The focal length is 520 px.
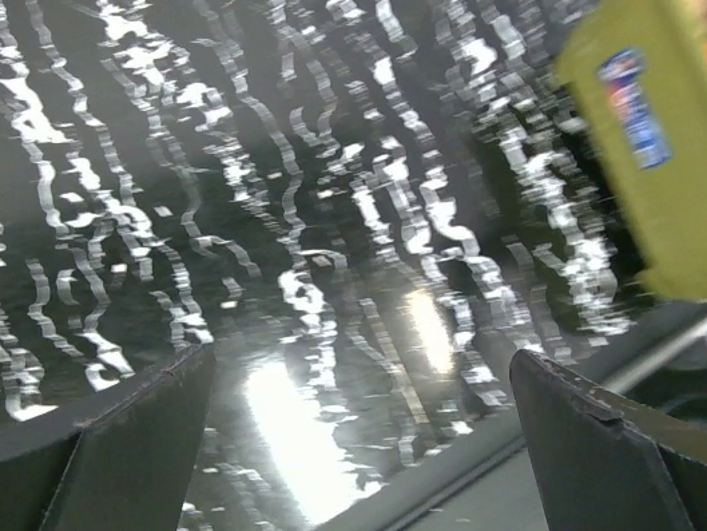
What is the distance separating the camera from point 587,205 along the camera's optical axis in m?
0.583

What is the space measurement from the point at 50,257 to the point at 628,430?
0.429 m

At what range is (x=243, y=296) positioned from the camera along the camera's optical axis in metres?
0.444

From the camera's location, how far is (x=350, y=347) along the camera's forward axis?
46.0cm

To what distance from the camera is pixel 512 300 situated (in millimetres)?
523

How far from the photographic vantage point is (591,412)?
0.096 meters

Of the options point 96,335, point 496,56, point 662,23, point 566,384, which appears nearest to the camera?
point 566,384

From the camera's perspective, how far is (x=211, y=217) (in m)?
0.453

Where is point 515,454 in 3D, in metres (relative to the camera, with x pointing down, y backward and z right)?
(0.179, -0.482, 0.154)

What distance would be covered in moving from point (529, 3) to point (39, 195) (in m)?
0.572

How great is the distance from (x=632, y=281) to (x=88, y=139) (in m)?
0.564

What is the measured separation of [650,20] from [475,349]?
346 mm

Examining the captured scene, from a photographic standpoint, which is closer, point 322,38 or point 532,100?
point 322,38

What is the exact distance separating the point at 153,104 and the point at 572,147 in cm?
44.6

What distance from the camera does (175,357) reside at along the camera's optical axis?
0.129 m

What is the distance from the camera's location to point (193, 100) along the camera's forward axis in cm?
47.4

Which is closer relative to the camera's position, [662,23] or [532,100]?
[662,23]

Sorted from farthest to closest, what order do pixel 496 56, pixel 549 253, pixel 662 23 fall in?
pixel 496 56, pixel 549 253, pixel 662 23

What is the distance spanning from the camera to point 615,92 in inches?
21.12

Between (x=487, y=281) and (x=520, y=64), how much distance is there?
0.268 m

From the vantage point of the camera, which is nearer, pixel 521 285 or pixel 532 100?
pixel 521 285

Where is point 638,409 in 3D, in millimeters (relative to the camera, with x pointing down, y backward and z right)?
(27, -94, 54)

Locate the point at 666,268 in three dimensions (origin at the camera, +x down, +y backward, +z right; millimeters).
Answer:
(3, -549, 338)
